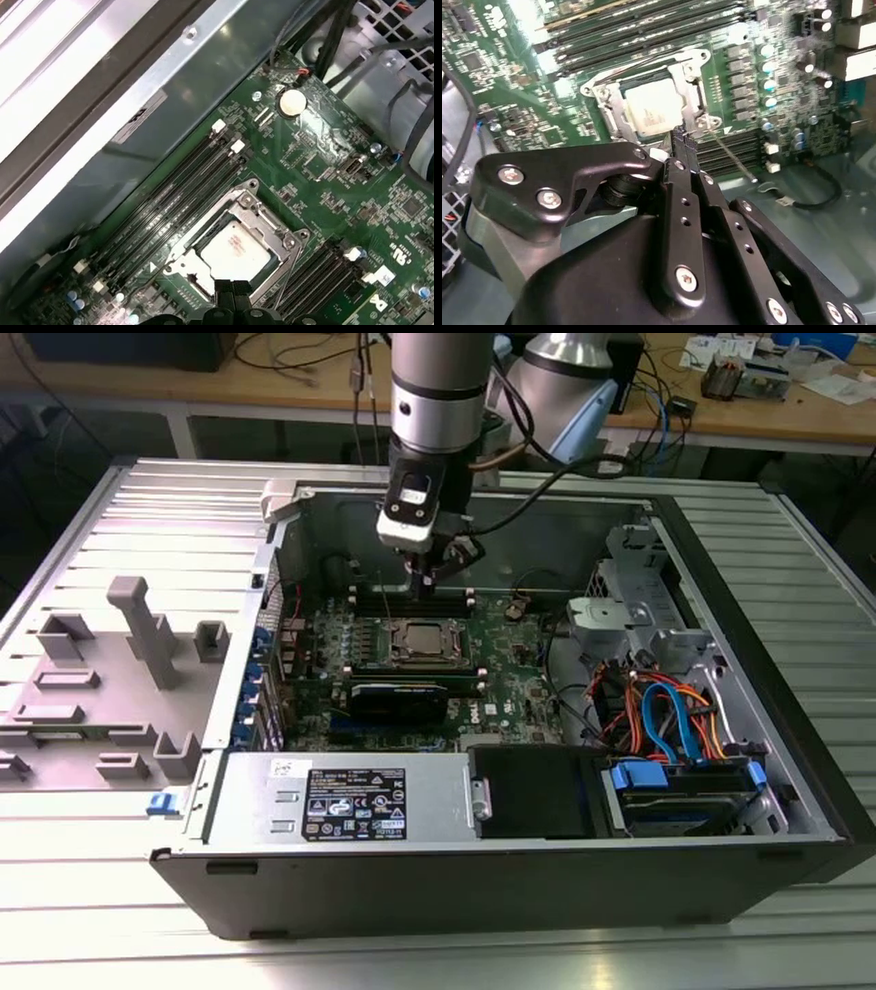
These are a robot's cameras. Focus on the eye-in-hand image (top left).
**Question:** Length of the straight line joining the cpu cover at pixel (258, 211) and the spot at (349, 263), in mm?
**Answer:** A string stretched from the cpu cover at pixel (258, 211) to the spot at (349, 263) would measure 77 millimetres.

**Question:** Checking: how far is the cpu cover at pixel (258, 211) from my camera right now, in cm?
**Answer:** Seen from the camera, the cpu cover at pixel (258, 211) lies at a depth of 22.7 centimetres.

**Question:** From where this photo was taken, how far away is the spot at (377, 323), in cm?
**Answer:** The spot at (377, 323) lies at roughly 23.0 centimetres from the camera.

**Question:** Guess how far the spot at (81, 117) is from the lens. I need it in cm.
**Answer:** The spot at (81, 117) sits 8.6 centimetres from the camera.

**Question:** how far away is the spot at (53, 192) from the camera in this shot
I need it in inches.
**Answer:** The spot at (53, 192) sits 3.4 inches from the camera.

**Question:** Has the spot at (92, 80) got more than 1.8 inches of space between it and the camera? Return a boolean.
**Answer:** true

